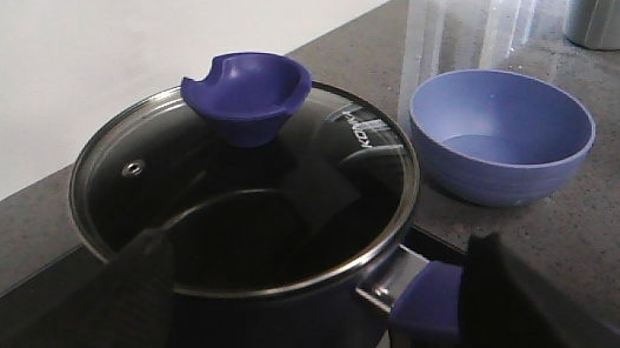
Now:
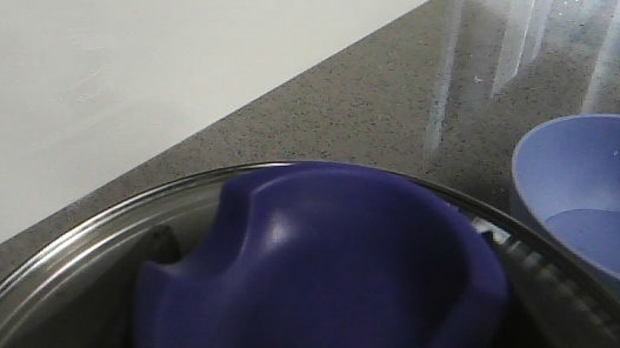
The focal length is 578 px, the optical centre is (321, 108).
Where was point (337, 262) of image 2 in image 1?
[260, 80]
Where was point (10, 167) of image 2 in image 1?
[88, 107]
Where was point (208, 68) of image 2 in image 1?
[216, 47]
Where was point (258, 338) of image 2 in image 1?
[230, 97]
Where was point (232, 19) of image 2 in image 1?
[232, 11]
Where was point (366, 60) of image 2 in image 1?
[336, 44]
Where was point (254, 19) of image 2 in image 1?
[248, 12]
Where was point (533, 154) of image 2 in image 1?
[432, 95]
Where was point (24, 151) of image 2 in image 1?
[96, 96]
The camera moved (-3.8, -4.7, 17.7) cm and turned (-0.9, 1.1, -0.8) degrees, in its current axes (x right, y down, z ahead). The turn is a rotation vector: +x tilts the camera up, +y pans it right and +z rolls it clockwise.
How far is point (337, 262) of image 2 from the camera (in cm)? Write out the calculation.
Same point in image 1: (260, 80)
Lens distortion: small
Corrected for the turn = (260, 80) rotated by (0.9, -1.1, 0.8) degrees = (249, 70)
Shift in y = 70 - 262 = -192 px
Pixels from centre = 70 - 108 = -38 px
Depth = (focal length * move down - pixels from centre * move ahead) / shift = (578 * (-4.7) - (-38) * 17.7) / (-192) = (-2716.6 - (-672.6)) / (-192) = -2044 / (-192) = 10.6 cm
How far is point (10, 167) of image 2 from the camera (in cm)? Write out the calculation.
Same point in image 1: (88, 107)
Lens distortion: small
Corrected for the turn = (88, 107) rotated by (0.9, -1.1, 0.8) degrees = (75, 95)
Shift in y = 95 - 167 = -72 px
Pixels from centre = 95 - 108 = -13 px
Depth = (focal length * move down - pixels from centre * move ahead) / shift = (578 * (-4.7) - (-13) * 17.7) / (-72) = (-2716.6 - (-230.1)) / (-72) = -2486.5 / (-72) = 34.5 cm
